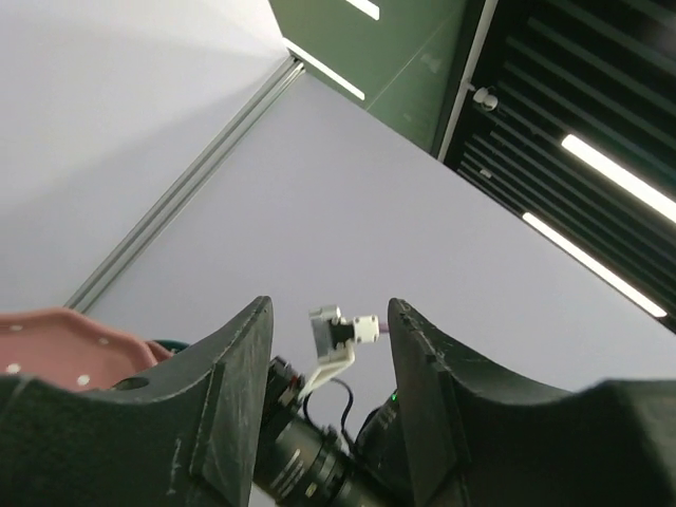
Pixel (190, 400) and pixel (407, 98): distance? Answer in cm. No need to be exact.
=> About 215cm apart.
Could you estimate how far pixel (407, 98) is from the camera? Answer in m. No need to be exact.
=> Maybe 2.03m.
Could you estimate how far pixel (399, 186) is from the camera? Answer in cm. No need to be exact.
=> Around 75cm.
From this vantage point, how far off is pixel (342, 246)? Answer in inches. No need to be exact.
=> Looks like 29in.
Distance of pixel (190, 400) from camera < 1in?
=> no
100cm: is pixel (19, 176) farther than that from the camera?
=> no
